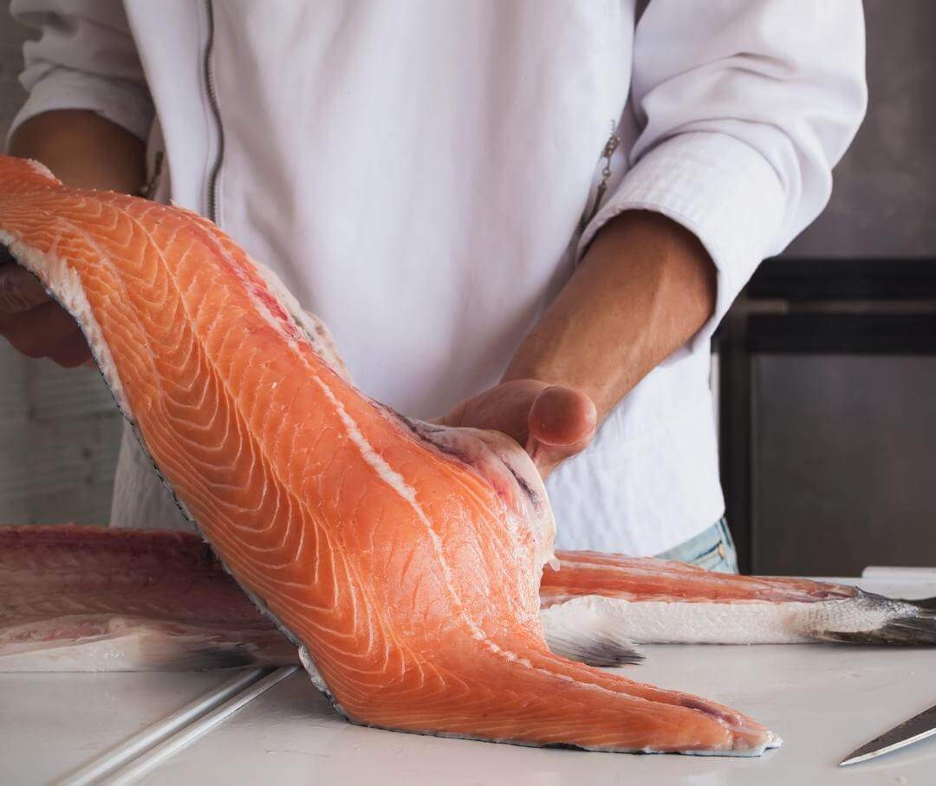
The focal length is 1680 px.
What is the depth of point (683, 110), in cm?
119.0
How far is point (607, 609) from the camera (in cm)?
96.5
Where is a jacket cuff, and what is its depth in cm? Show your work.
Position in the image: (706, 205)
Opposite edges: (640, 160), (774, 250)
Apparent size = sqrt((774 - 640)**2 + (250 - 160)**2) = 161 px
Physical size ~ 11.0 cm
Depth = focal length * physical size / apparent size = 1680 * 11.0 / 161 = 114.8 cm
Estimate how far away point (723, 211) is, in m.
1.124
